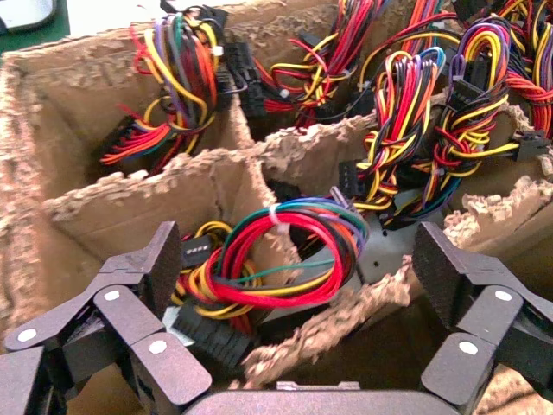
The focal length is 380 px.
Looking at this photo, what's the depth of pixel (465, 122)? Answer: Close to 21.1 centimeters.
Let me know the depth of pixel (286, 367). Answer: About 15.5 centimeters.
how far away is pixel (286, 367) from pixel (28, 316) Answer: Somewhere around 11.5 centimeters.
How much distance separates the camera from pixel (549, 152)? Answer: It's 19.9 centimeters away.
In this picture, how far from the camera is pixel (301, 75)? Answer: It's roughly 24.2 centimeters from the lens.
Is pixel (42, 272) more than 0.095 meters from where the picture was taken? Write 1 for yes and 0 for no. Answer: 1
